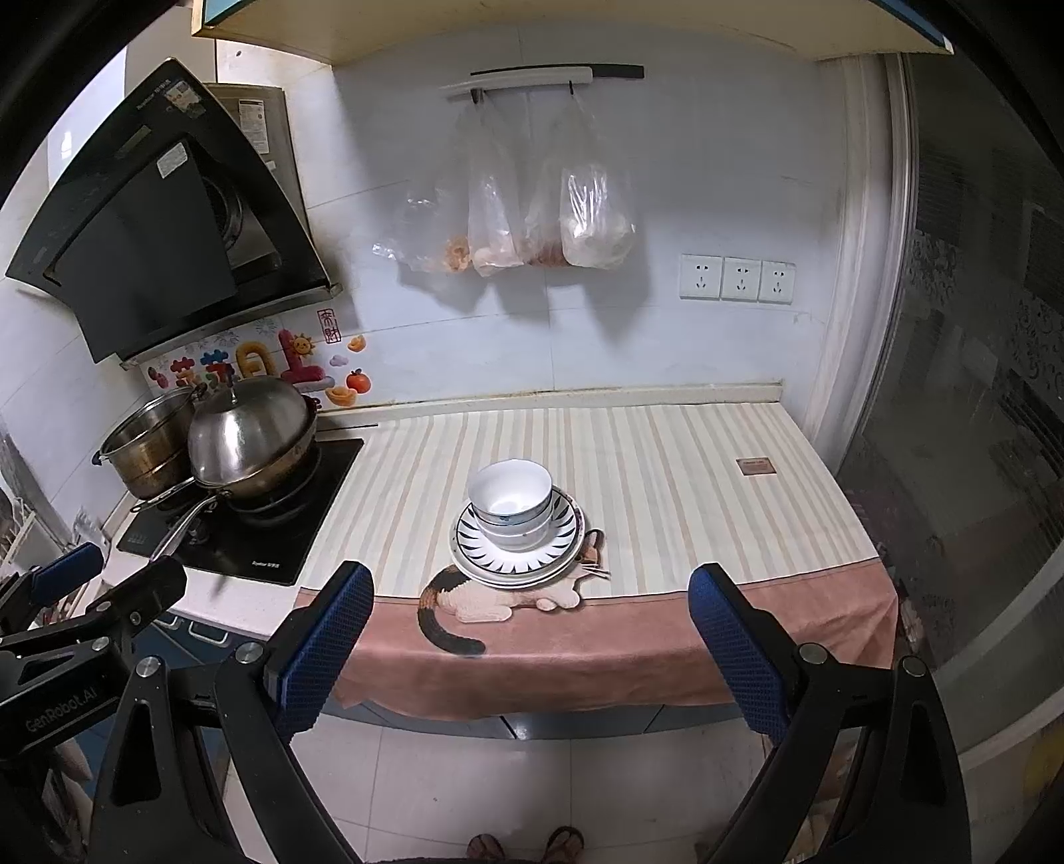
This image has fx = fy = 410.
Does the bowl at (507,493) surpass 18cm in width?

no

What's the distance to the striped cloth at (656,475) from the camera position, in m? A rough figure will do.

0.72m

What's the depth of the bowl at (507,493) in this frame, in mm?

588mm

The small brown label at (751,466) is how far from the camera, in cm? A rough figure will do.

71cm

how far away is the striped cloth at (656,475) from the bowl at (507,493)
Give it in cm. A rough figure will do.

29cm

